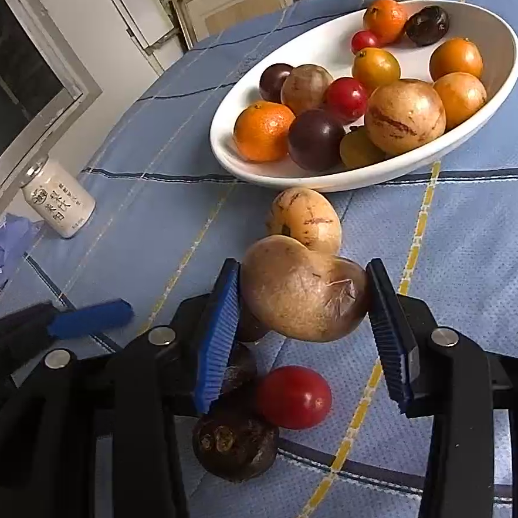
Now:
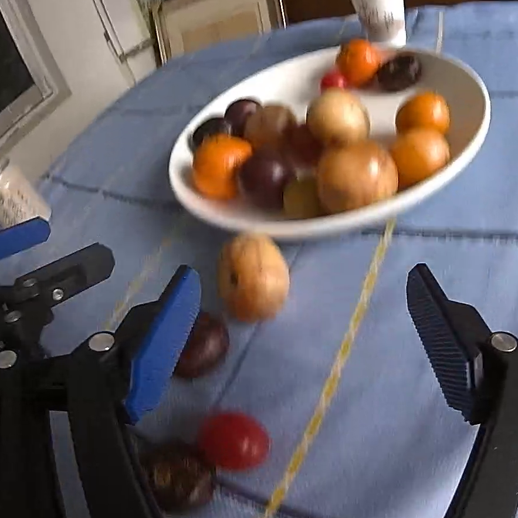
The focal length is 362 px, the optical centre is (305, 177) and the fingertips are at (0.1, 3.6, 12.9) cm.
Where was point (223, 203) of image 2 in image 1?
[270, 165]
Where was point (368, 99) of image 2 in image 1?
[400, 53]
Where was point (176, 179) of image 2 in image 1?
[219, 150]
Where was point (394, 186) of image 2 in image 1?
[443, 126]
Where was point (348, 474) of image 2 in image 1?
[414, 423]
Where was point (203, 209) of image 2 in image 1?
[251, 173]
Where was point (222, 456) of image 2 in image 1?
[283, 417]
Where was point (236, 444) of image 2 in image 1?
[297, 402]
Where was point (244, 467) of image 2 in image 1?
[307, 425]
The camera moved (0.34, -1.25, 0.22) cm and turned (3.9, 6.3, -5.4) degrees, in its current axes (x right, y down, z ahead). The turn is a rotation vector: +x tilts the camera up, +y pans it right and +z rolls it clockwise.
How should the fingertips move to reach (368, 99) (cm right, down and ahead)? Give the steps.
In image 1: (400, 53)
Lens distortion: too large to triangulate
Estimated depth: about 33.1 cm
Right of the camera: about 5.9 cm
Down from the camera: about -7.3 cm
From the fingertips = (right, down, depth) - fingertips = (5.9, -7.3, 33.1) - (0.1, 3.6, 12.9) = (5.8, -10.9, 20.2) cm
Would closing now pinch that exact spot? no
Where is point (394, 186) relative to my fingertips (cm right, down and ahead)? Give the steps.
In image 1: (443, 126)
Lens distortion: small
Without the rotation = (443, 126) rotated by (-3.9, -6.3, 5.4) degrees = (401, 163)
Shift in y = 163 - 186 = -23 px
Pixels from centre = 163 - 177 = -14 px
Depth = (focal length * move down - pixels from centre * move ahead) / shift = (362 * (-1.25) - (-14) * 0.22) / (-23) = (-452.5 - (-3.08)) / (-23) = -449.42 / (-23) = 19.5 cm
Right of the camera = (x - centre x) * depth / focal length = (394 - 305) * 19.5 / 362 = 4.8 cm
Down from the camera = (y - centre y) * depth / focal length = (186 - 177) * 19.5 / 362 = 0.5 cm
From the fingertips = (right, down, depth) - fingertips = (4.8, 0.5, 19.5) - (0.1, 3.6, 12.9) = (4.7, -3.1, 6.6) cm
Would closing now pinch that exact spot? no
